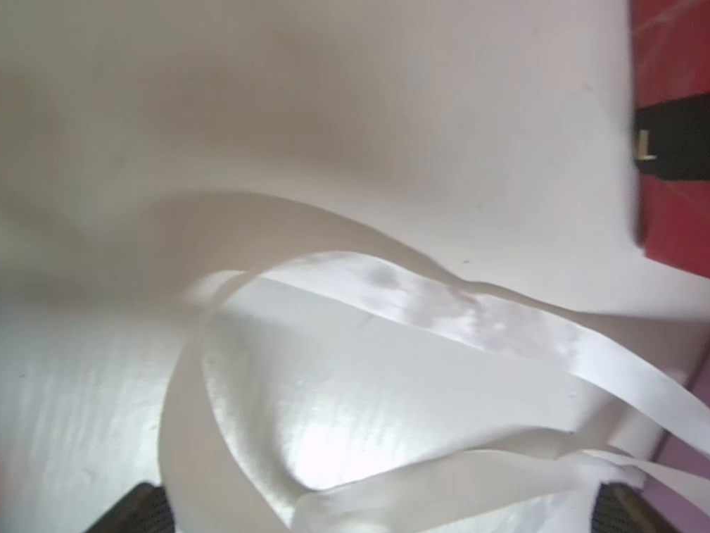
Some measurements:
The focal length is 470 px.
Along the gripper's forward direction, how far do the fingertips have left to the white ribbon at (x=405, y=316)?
0.068 m or so.

